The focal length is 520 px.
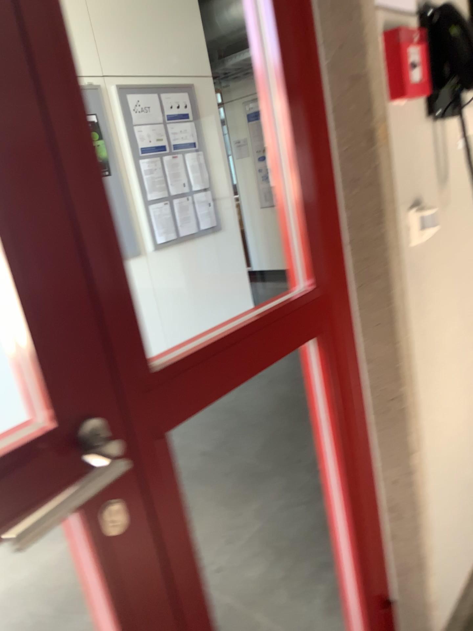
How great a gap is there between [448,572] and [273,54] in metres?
1.42

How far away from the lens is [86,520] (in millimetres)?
646

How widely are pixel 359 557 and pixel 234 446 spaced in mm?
1527

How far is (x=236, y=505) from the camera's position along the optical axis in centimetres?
219

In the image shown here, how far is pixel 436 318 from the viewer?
133cm

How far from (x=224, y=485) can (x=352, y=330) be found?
147 centimetres

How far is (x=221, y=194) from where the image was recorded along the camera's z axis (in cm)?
468

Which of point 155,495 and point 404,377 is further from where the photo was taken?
point 404,377

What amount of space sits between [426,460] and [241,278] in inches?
150

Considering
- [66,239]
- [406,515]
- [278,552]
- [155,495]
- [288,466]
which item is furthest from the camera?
[288,466]

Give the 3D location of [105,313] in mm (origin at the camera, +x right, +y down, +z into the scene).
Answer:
(-160, -1, 635)

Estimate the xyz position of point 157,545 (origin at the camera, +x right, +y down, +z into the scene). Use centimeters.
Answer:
(-11, 32, 71)

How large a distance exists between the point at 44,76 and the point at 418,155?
35.7 inches

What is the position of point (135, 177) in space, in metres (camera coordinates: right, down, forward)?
(-0.76, -1.01, 3.87)

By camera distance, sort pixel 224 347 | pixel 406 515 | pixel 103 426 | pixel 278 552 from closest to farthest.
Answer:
1. pixel 103 426
2. pixel 224 347
3. pixel 406 515
4. pixel 278 552

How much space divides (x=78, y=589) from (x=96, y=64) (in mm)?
3205

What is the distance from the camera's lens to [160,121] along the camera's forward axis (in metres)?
4.05

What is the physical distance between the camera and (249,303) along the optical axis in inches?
197

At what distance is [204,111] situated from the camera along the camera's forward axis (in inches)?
175

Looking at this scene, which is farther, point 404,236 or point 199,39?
point 199,39

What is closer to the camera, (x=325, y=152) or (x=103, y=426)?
(x=103, y=426)

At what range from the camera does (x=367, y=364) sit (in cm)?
112

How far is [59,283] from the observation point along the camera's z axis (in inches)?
23.2
